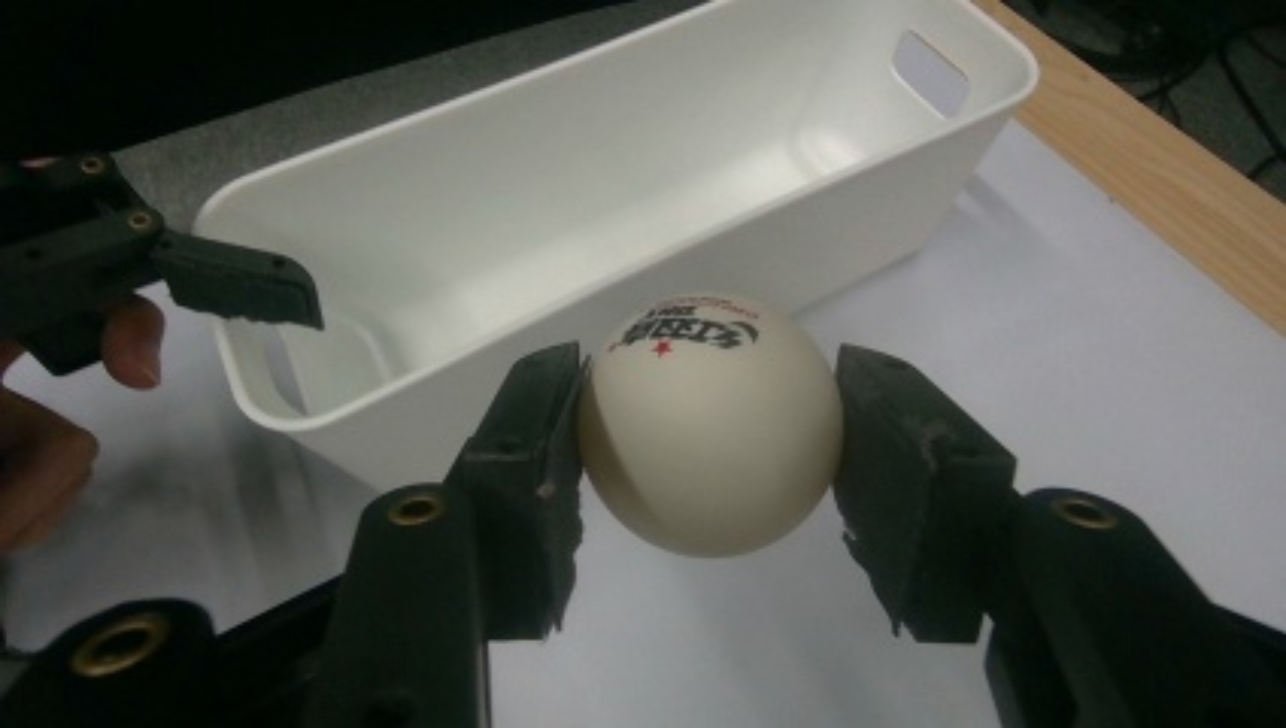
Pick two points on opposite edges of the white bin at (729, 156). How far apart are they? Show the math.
True size ≈ 27.1 cm
Edge pixels: (228, 370), (1032, 68)
Size in pixels = sqrt((1032 - 228)^2 + (370 - 68)^2) = 859 px
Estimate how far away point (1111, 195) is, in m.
0.351
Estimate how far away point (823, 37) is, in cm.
29.1
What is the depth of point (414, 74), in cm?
128.1
